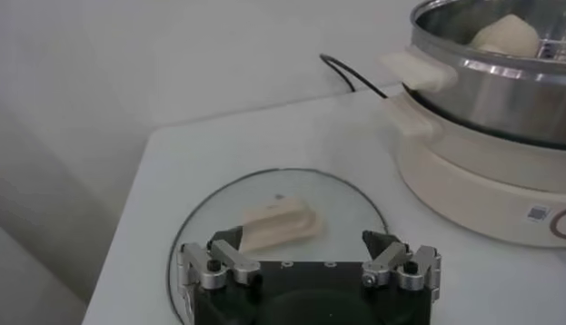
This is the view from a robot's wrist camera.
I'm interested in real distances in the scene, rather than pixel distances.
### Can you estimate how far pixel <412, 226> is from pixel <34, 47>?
67.5 cm

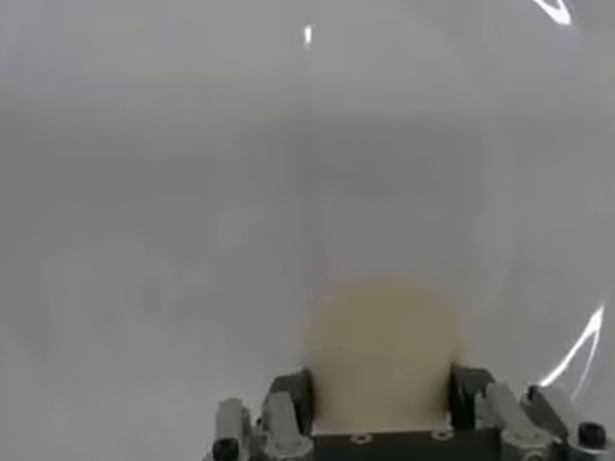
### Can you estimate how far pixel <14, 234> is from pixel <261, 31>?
13.7 cm

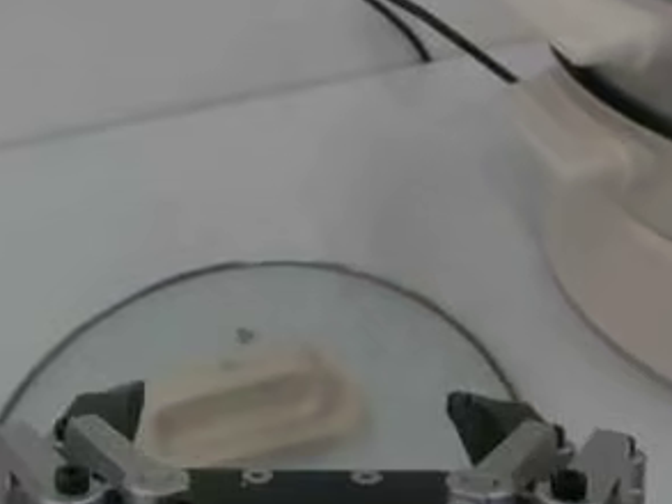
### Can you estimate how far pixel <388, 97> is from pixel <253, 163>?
14.5 cm

